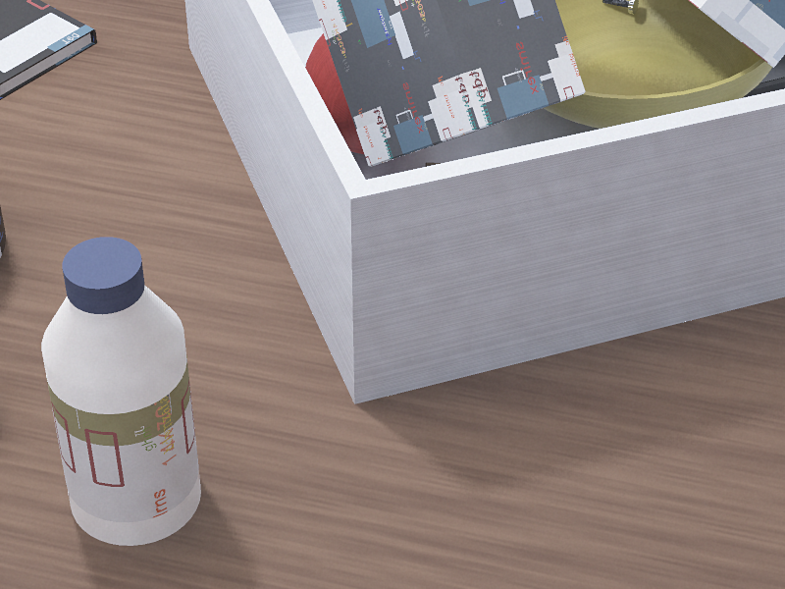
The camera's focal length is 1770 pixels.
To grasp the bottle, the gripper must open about five centimetres.
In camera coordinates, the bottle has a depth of sixty-nine centimetres.
